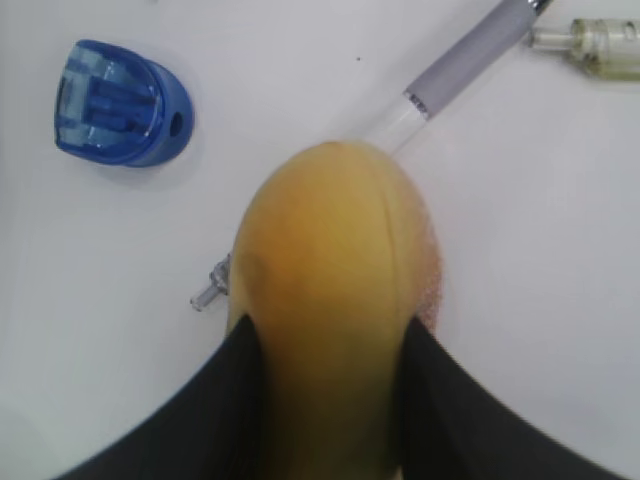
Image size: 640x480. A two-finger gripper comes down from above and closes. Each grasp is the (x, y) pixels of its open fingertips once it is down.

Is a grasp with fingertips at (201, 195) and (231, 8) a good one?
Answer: No

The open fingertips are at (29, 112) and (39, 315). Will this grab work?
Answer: No

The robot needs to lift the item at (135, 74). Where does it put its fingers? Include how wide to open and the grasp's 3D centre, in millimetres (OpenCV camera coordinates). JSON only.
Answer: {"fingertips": [[116, 198], [148, 19]], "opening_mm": 59, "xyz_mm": [-62, -37, 162]}

